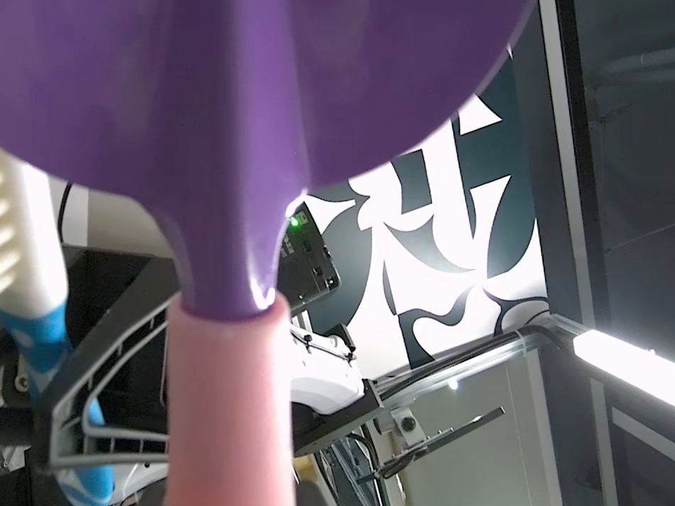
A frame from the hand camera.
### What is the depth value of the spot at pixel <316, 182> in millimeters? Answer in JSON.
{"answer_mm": 75}

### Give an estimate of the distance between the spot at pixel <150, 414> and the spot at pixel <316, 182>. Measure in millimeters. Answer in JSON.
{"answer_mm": 117}

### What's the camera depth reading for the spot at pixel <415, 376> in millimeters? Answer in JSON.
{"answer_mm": 938}

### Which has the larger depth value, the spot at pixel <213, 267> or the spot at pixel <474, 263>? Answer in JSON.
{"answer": "spot at pixel <474, 263>"}

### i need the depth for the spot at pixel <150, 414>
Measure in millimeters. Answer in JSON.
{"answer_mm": 154}

